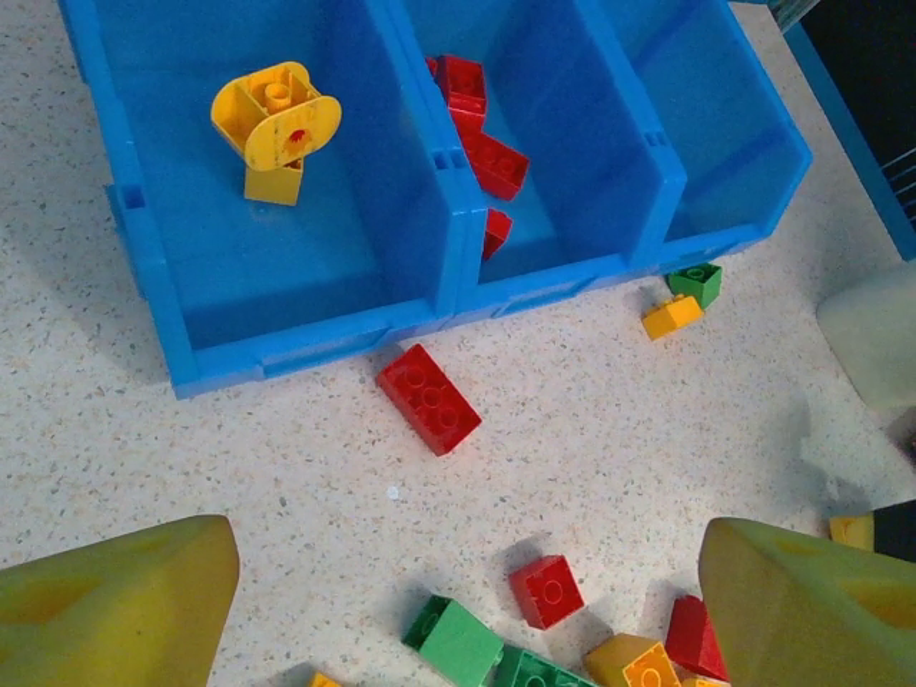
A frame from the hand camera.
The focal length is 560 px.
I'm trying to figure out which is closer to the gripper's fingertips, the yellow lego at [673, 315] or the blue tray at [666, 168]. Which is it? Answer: The blue tray
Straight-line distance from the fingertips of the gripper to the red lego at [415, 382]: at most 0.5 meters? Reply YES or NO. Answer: YES
